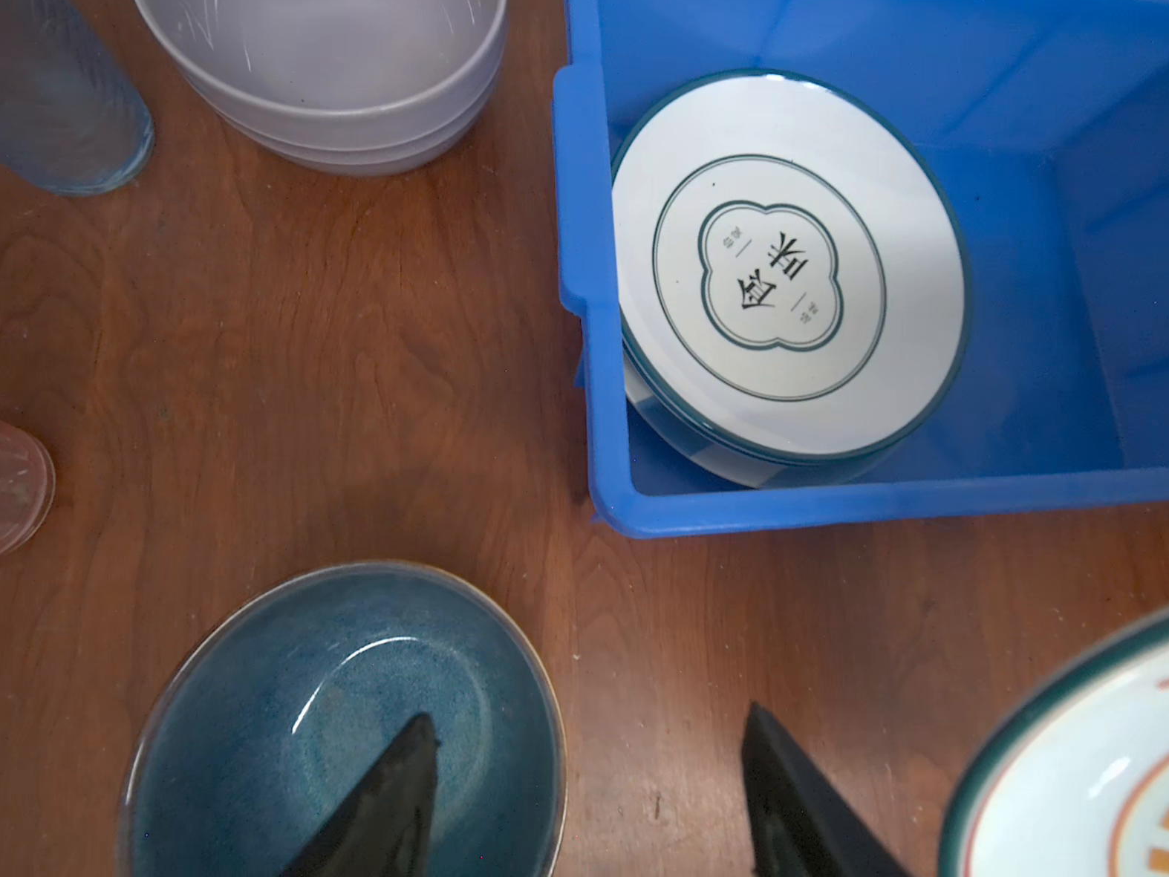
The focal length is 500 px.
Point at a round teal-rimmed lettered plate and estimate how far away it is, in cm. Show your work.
Pixel: (791, 262)
Edge pixels: (781, 73), (802, 465)
Size in the image = √((802 - 781)² + (465 - 73)²) = 393 px
Real size ≈ 20.0 cm
Depth = focal length × real size / size in the image = 500 × 20.0 / 393 = 25.4 cm
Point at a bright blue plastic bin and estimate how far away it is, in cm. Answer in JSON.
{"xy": [1092, 113], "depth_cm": 31.5}
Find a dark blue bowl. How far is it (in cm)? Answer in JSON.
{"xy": [375, 643], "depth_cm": 22.7}
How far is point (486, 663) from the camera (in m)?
0.225
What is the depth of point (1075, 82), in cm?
29.3
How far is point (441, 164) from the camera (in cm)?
28.3
